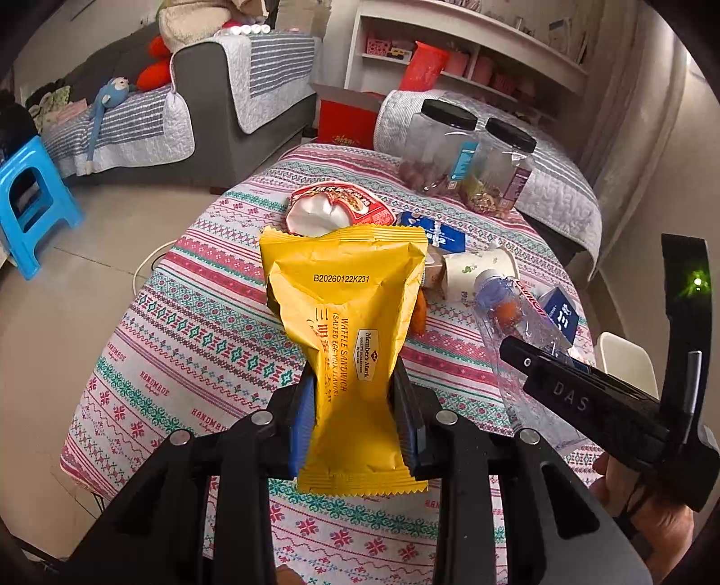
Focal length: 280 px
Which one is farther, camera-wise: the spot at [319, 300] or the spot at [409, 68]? spot at [409, 68]
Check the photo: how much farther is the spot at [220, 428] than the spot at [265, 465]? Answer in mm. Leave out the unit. 134
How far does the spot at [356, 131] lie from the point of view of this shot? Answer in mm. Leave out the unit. 782
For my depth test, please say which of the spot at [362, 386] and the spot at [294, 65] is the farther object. spot at [294, 65]
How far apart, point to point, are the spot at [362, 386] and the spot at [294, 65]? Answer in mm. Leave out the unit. 1114
